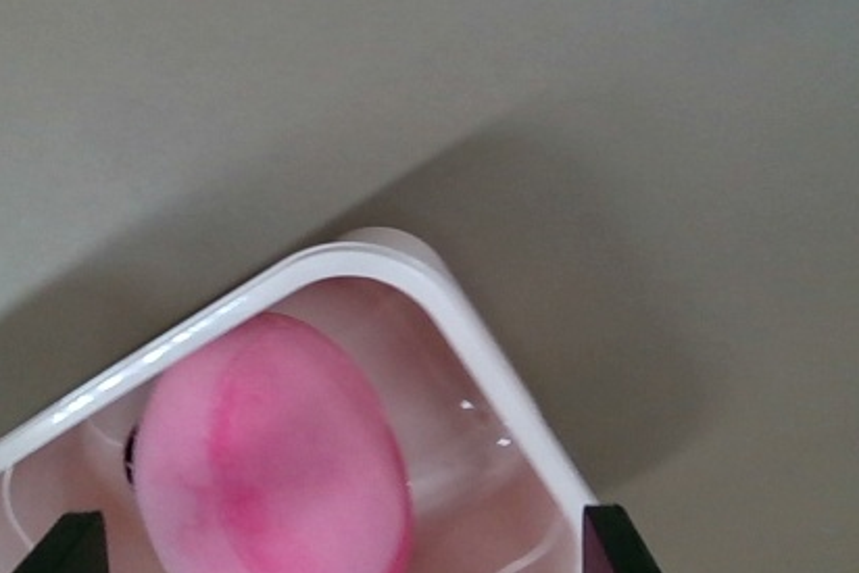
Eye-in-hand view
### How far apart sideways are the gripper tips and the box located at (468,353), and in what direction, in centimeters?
right: 4.3 cm

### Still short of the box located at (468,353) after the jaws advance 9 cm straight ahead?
yes

